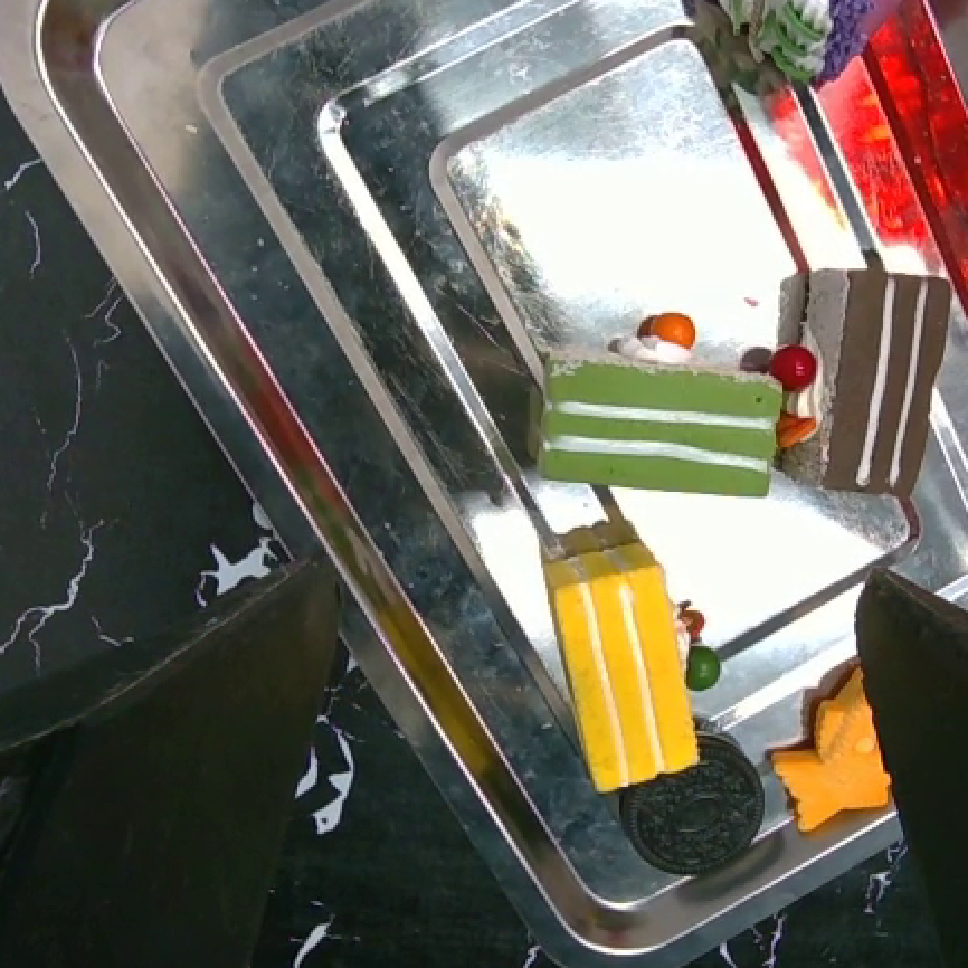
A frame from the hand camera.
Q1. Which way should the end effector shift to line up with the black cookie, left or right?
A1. right

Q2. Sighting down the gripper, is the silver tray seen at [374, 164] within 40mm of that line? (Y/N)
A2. N

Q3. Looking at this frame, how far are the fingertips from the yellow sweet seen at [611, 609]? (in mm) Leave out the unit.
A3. 96

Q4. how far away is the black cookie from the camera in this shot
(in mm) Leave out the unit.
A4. 281

